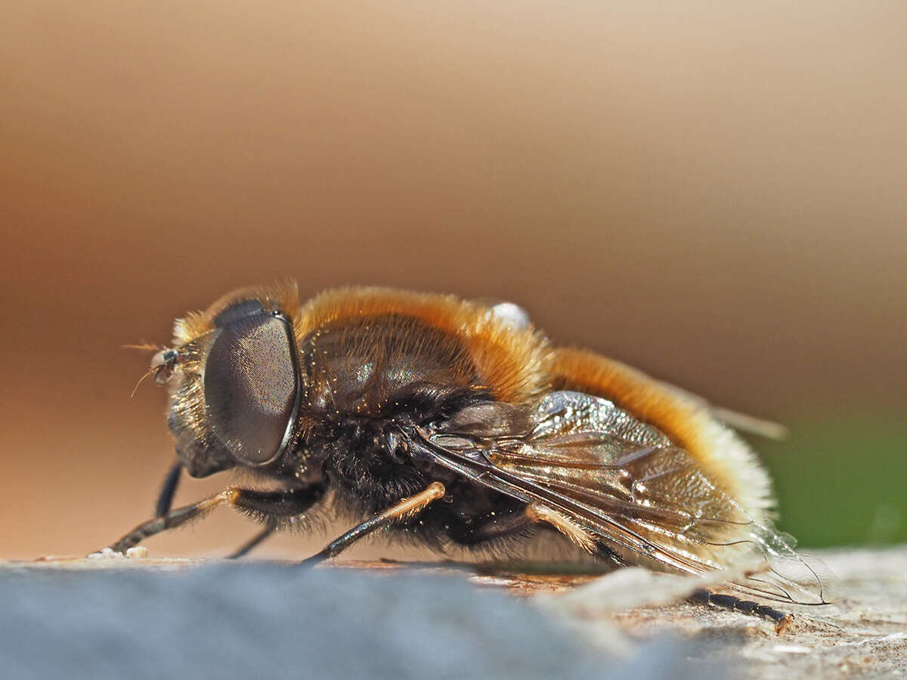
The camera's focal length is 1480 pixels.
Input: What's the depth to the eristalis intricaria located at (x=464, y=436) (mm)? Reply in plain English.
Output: In camera coordinates, the eristalis intricaria located at (x=464, y=436) has a depth of 26 millimetres.
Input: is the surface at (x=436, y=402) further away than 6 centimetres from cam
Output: Nope.
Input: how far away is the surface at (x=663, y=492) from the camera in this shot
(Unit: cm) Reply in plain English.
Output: In this image, the depth of the surface at (x=663, y=492) is roughly 2.5 centimetres.
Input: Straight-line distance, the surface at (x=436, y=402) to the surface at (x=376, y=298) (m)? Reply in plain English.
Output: The distance of the surface at (x=436, y=402) from the surface at (x=376, y=298) is about 0.003 metres.
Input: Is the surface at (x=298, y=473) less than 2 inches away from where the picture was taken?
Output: Yep.
